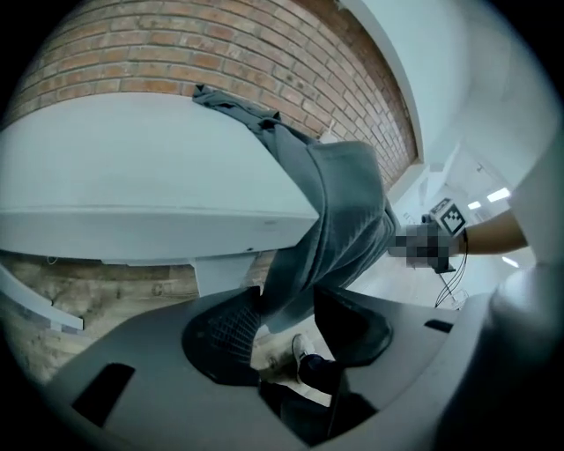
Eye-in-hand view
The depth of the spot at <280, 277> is 0.077 m.
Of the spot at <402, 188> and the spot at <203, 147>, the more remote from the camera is the spot at <402, 188>.
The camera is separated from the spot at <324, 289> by 0.081 m.
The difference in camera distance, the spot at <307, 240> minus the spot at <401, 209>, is -1.617 m.
